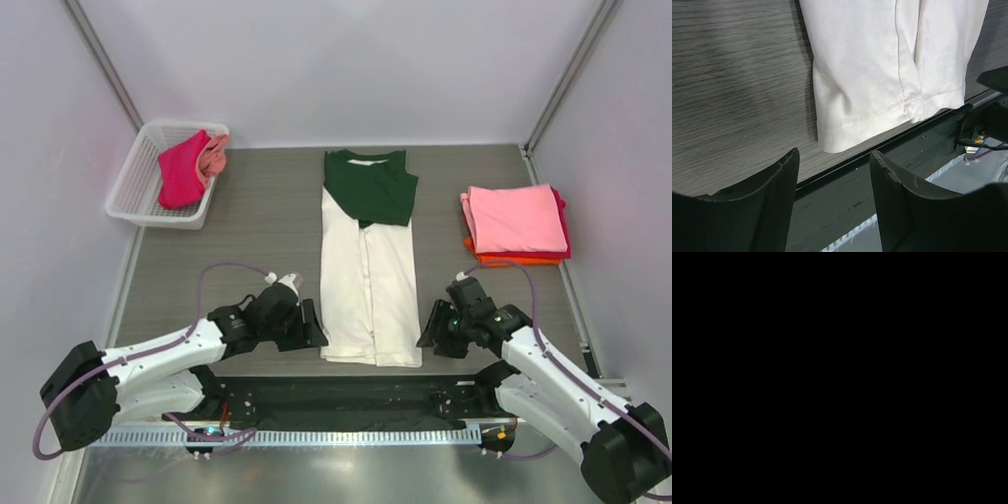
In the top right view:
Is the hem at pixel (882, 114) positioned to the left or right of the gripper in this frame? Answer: right
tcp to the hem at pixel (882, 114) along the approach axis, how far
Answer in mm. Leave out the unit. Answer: 52
